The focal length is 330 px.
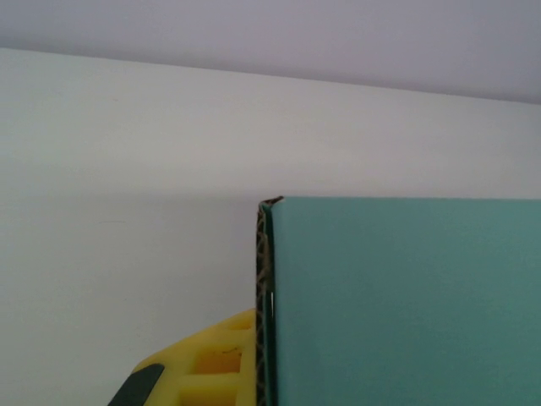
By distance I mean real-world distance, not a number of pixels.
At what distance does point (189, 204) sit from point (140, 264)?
7.5cm

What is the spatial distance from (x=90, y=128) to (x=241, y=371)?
351 mm

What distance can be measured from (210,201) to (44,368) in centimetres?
17.8

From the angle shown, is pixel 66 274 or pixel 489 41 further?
pixel 489 41

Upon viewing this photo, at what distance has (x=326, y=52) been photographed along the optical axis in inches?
21.16

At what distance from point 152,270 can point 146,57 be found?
36.1 centimetres

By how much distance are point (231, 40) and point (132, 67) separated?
0.152 metres

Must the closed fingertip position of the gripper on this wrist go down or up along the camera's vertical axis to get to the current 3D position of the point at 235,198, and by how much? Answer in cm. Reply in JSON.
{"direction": "up", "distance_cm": 3.9}

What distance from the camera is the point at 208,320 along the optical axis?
0.249m

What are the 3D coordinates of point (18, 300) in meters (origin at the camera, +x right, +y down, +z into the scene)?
(-0.171, 0.067, 0.224)

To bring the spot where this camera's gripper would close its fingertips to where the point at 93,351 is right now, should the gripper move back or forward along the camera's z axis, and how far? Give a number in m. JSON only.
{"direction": "forward", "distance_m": 0.123}

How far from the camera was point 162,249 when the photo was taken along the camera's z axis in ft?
0.908

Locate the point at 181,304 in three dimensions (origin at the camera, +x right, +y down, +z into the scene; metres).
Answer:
(-0.066, 0.077, 0.251)

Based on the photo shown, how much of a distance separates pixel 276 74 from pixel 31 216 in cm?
41.7

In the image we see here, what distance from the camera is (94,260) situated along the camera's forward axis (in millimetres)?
256

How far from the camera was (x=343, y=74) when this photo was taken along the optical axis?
572 millimetres

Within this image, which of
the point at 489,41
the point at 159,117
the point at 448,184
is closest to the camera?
the point at 159,117

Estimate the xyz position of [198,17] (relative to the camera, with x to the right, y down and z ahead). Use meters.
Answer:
(-0.098, -0.259, 0.460)

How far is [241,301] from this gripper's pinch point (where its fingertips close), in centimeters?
17.9

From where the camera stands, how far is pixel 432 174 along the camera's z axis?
0.448 metres

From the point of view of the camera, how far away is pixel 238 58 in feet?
1.704

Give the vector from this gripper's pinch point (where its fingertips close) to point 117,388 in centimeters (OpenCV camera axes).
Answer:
(-9.7, 8.2, 11.3)

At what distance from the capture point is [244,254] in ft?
0.964

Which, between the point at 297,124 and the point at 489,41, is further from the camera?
the point at 489,41

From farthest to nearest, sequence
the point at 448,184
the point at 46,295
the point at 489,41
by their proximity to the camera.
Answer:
1. the point at 489,41
2. the point at 448,184
3. the point at 46,295

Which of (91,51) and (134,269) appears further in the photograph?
(91,51)

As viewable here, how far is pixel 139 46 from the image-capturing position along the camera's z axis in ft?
1.551
